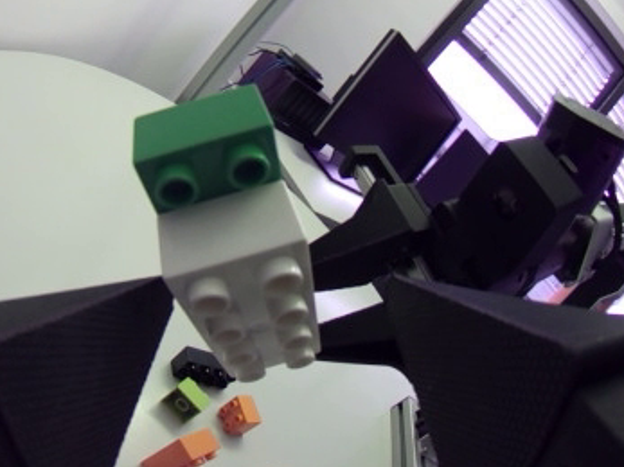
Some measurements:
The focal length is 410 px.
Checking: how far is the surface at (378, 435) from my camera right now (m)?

0.531

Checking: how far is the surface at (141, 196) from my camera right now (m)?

0.539

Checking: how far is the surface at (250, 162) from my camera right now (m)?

0.085

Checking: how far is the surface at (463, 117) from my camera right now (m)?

2.086

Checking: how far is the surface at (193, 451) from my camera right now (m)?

0.253

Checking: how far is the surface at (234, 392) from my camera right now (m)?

0.412

